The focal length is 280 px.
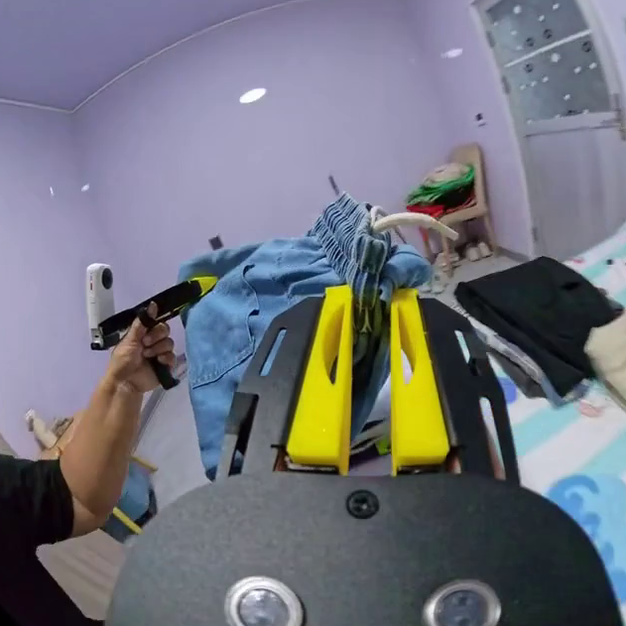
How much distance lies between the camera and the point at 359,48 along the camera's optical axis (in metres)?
1.522

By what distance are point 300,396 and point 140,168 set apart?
2.551 m

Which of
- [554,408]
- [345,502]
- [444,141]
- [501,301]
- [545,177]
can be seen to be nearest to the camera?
[345,502]

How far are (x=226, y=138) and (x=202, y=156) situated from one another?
0.732 ft

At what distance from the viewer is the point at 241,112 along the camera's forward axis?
5.716 ft

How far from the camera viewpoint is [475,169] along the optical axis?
5.073 ft

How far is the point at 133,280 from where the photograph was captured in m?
2.200

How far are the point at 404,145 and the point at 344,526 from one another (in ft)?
7.518

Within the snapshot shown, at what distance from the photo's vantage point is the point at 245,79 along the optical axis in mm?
1644

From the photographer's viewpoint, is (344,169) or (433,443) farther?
(344,169)

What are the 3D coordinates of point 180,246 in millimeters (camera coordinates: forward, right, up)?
(2103, -1075, 502)

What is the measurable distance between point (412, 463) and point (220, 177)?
224.9 centimetres

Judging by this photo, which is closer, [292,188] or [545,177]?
[545,177]

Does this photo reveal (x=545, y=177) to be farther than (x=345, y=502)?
Yes

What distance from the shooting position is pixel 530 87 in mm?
831

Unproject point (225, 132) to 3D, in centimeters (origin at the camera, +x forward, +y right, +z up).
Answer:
(179.7, -70.6, 130.2)

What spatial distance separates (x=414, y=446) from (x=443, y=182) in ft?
6.704

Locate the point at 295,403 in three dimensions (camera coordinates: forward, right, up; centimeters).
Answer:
(7.6, -0.5, -2.5)

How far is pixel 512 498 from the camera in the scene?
0.131 feet

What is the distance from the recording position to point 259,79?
1645 mm

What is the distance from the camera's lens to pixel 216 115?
1.747 meters

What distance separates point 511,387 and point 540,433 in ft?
0.344

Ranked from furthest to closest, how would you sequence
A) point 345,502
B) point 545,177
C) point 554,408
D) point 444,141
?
point 444,141 > point 545,177 > point 554,408 > point 345,502
